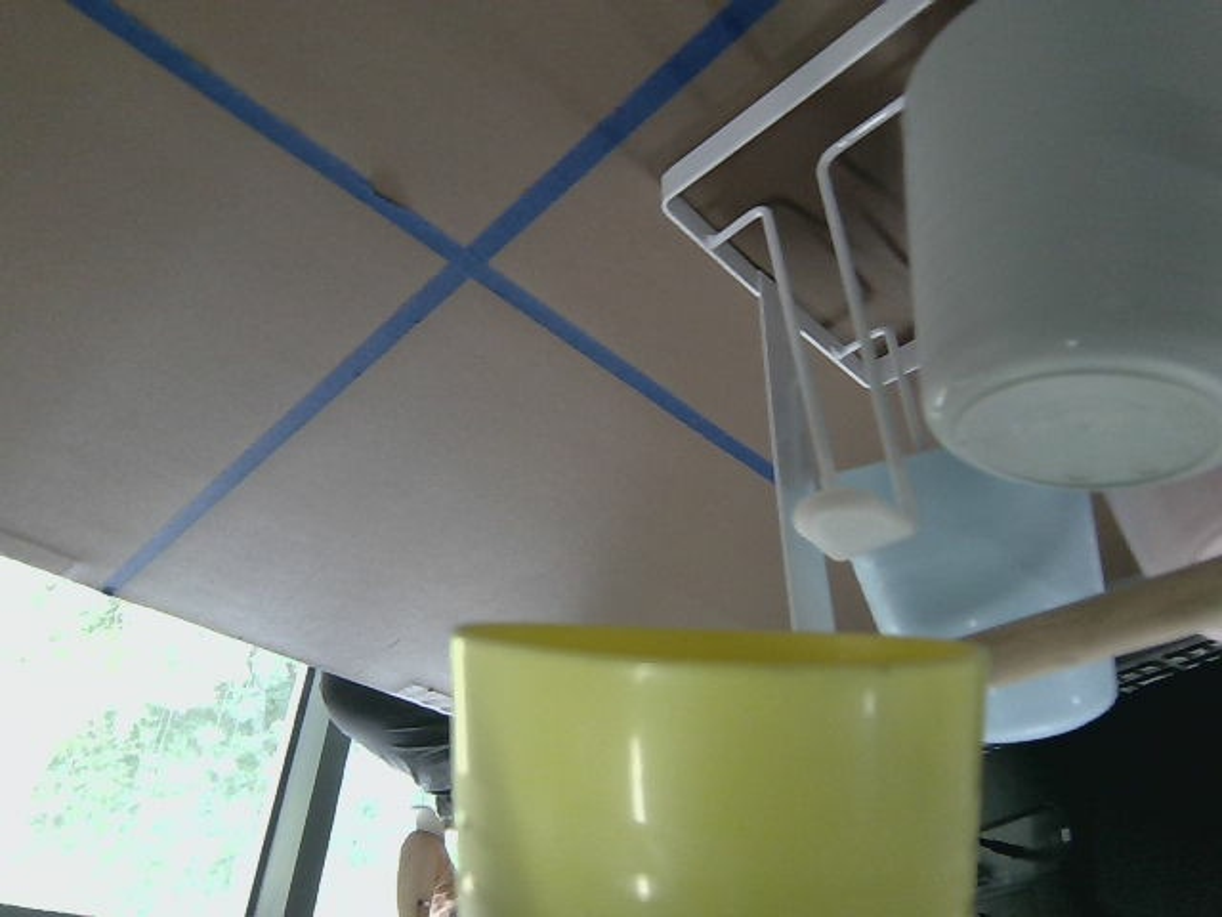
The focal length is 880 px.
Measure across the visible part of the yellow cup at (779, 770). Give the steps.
Real size ≈ 7.5 cm
Edge pixels: (455, 770), (980, 770)
Size in pixels = 980 − 455 = 525 px
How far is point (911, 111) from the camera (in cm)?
20.3
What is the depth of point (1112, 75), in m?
0.165
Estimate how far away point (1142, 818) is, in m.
0.526
